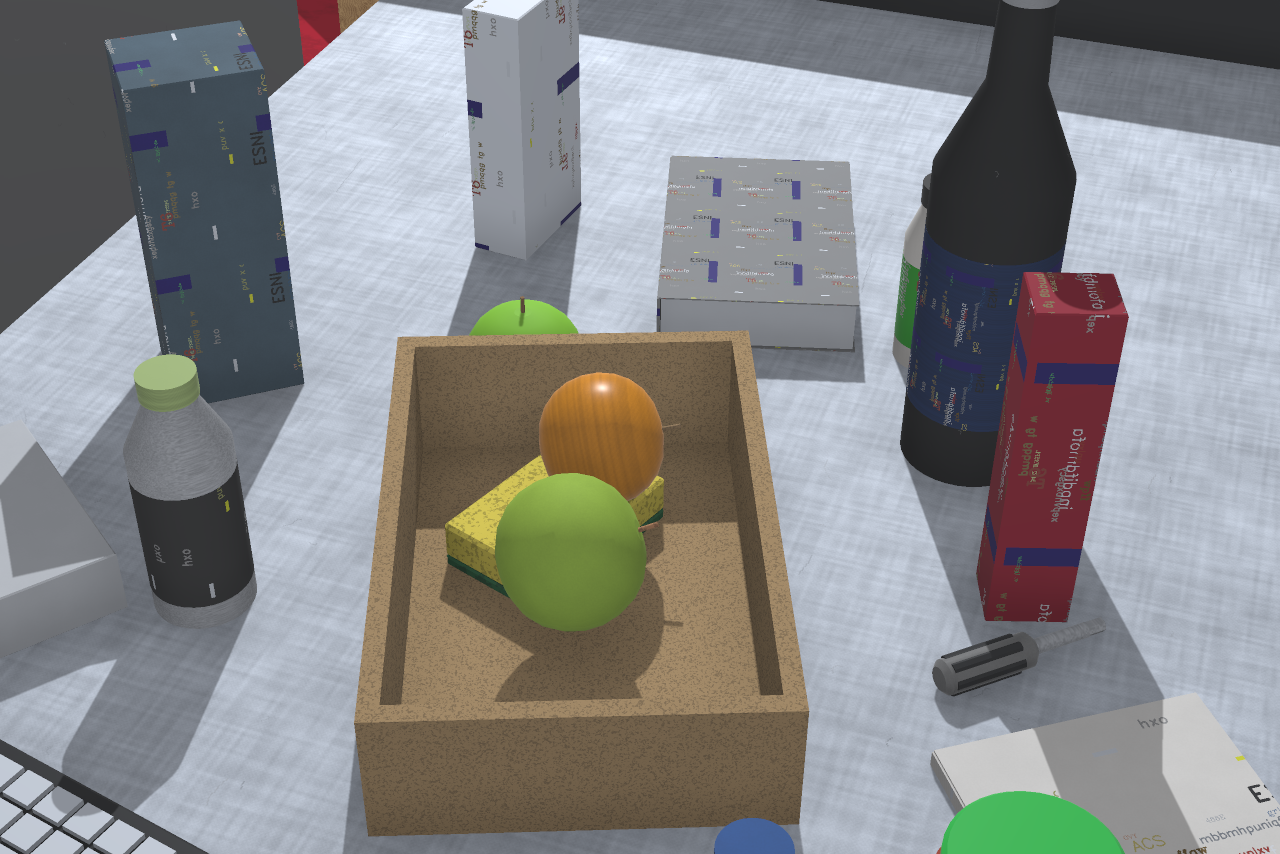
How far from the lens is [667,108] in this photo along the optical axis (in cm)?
142.5

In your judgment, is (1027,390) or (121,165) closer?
(1027,390)

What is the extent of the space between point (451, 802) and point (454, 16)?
2.943 ft

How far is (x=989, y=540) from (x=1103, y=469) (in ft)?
0.486

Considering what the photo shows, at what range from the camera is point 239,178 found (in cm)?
103.1

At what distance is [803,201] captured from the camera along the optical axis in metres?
1.240

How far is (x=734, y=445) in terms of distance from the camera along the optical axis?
1033mm

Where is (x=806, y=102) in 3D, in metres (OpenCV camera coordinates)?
(0.131, -0.255, 1.435)

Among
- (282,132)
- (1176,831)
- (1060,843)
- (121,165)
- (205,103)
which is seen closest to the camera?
(1060,843)

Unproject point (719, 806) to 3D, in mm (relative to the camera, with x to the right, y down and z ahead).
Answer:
(37, 175, 841)

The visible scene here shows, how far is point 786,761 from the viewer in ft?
2.704

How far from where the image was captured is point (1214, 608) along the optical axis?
3.185 feet

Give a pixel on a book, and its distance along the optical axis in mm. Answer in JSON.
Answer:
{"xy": [760, 252], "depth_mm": 1187}

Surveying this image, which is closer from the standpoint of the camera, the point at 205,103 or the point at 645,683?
the point at 645,683

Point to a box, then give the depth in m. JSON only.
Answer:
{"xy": [1049, 443], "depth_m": 0.889}

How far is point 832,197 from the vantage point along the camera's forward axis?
4.083 ft

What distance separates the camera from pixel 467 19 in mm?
1154

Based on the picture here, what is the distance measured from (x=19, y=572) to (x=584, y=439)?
296mm

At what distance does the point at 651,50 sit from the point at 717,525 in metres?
0.612
